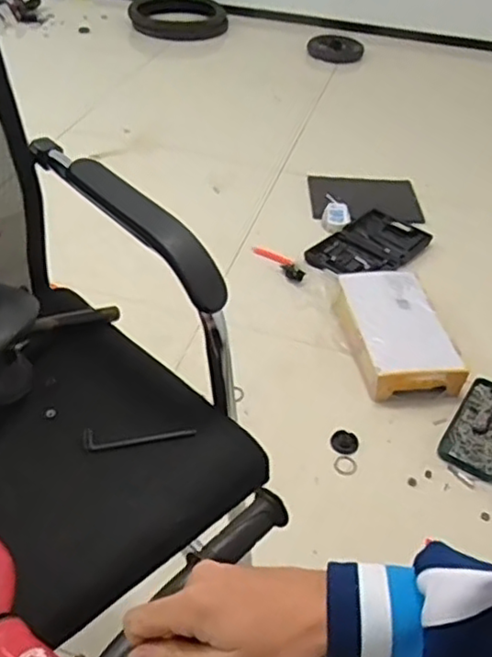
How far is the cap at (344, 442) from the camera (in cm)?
133.2
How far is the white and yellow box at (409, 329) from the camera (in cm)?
153.0
